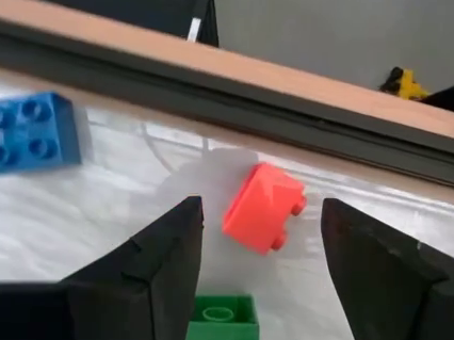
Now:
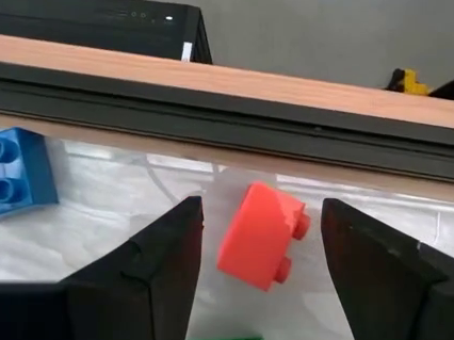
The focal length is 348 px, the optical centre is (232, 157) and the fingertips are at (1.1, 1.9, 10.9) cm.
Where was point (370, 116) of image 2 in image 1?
[370, 116]
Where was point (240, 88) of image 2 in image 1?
[253, 77]
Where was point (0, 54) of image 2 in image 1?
[34, 20]
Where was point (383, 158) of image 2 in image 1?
[376, 154]
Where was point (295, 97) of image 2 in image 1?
[303, 91]
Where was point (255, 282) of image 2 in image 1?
[254, 248]
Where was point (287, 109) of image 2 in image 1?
[295, 101]
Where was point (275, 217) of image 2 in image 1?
[276, 196]
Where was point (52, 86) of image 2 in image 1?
[83, 56]
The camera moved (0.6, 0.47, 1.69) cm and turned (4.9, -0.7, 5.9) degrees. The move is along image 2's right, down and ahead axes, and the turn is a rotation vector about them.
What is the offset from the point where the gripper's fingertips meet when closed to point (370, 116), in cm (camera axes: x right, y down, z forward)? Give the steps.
In image 1: (370, 116)
Lens distortion: small
Without the rotation = (370, 116) rotated by (-4.9, 0.7, -5.9) degrees = (370, 132)
Parallax in y = 132 - 116 = 16 px
Pixels from centre = 132 - 157 = -25 px
Depth = (focal length × move down - pixels from centre × move ahead) / parallax = (348 × 0.47 - (-25) × 1.69) / 16 = (163.56 - (-42.25)) / 16 = 205.81 / 16 = 12.9 cm
Right of the camera = (x - centre x) × depth / focal length = (370 - 232) × 12.9 / 348 = 5.1 cm
Down from the camera = (y - centre y) × depth / focal length = (116 - 157) × 12.9 / 348 = -1.5 cm
From the fingertips = (right, down, depth) - fingertips = (5.1, -1.5, 12.9) - (1.1, 1.9, 10.9) = (4.0, -3.4, 2.0) cm
Between the fingers? no
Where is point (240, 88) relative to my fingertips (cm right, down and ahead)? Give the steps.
In image 1: (253, 77)
Lens distortion: small
Without the rotation = (253, 77) rotated by (-4.9, 0.7, -5.9) degrees = (250, 106)
Parallax in y = 106 - 88 = 18 px
Pixels from centre = 106 - 157 = -51 px
Depth = (focal length × move down - pixels from centre × move ahead) / parallax = (348 × 0.47 - (-51) × 1.69) / 18 = (163.56 - (-86.19)) / 18 = 249.75 / 18 = 13.9 cm
Right of the camera = (x - centre x) × depth / focal length = (240 - 232) × 13.9 / 348 = 0.3 cm
Down from the camera = (y - centre y) × depth / focal length = (88 - 157) × 13.9 / 348 = -2.8 cm
From the fingertips = (right, down, depth) - fingertips = (0.3, -2.8, 13.9) - (1.1, 1.9, 10.9) = (-0.8, -4.7, 3.0) cm
Between the fingers? no
